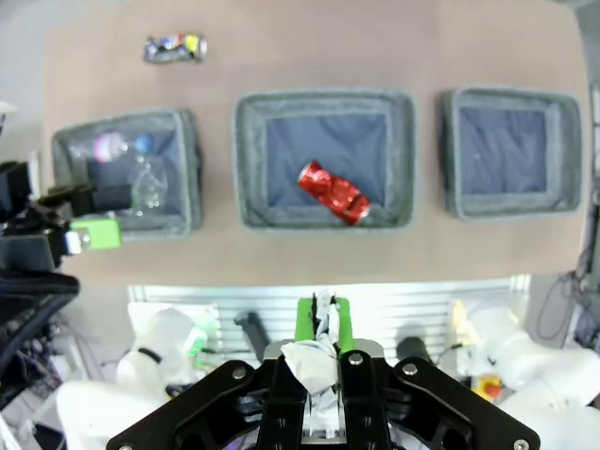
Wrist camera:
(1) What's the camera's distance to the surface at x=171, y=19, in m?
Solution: 0.547 m
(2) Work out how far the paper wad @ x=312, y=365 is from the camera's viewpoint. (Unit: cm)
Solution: 10.8 cm
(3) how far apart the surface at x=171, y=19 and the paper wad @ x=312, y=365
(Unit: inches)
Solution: 26.4 in
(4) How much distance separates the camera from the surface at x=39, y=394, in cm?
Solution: 193.7 cm
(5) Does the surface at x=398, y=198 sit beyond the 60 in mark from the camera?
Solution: No
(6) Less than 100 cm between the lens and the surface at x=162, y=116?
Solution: Yes
